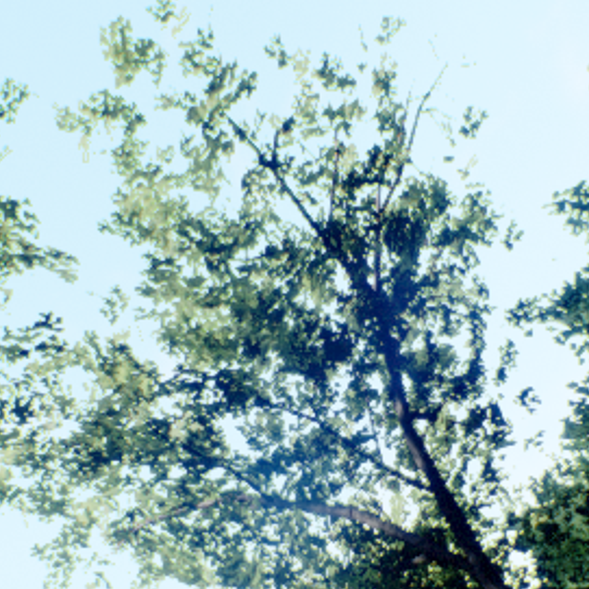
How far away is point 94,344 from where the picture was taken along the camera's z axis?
61.3 feet

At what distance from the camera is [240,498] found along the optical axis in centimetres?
2074

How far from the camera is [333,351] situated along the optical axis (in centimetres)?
2158

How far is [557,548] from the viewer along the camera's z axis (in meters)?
52.4

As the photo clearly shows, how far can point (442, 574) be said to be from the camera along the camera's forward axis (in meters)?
33.1

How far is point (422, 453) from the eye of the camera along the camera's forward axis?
1931 centimetres

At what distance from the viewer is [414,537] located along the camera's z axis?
18279 mm

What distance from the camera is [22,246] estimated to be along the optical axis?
52.9 feet
